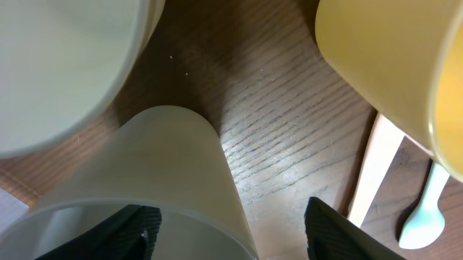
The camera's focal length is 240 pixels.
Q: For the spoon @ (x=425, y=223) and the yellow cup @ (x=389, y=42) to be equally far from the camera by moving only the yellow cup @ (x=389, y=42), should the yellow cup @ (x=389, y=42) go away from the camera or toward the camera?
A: away from the camera
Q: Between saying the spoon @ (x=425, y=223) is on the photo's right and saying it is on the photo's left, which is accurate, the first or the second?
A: the first
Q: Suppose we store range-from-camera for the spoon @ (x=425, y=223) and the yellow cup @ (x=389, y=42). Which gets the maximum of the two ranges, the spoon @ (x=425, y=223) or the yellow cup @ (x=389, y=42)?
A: the spoon
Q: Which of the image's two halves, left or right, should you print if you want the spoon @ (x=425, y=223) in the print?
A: right
